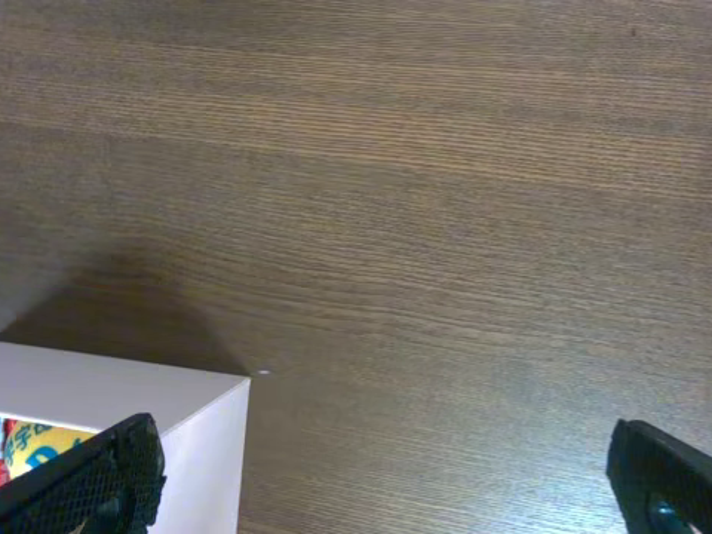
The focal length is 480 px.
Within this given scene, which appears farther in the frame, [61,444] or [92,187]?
[92,187]

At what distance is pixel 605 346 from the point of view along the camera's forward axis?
0.270m

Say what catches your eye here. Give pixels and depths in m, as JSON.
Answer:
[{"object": "container", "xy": [86, 408], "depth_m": 0.237}]

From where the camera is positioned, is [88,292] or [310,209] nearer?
[310,209]

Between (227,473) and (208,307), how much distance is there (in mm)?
101

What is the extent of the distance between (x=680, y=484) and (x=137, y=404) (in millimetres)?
240

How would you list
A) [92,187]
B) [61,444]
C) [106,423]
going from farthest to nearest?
[92,187]
[61,444]
[106,423]

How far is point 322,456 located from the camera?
302 mm

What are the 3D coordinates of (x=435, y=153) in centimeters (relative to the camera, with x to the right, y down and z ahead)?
(4.8, -6.8, 28.5)

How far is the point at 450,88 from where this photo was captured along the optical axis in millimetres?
282

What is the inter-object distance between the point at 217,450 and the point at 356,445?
8.2 centimetres

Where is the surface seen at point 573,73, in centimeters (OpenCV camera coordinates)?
(12.7, -11.3, 27.0)

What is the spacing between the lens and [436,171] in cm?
28.5

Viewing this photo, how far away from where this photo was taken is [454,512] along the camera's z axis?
289 millimetres

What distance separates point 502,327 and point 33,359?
11.17 inches

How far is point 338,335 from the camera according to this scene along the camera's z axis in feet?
0.978

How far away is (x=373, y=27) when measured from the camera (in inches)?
11.41

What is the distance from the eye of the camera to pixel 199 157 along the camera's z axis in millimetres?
311
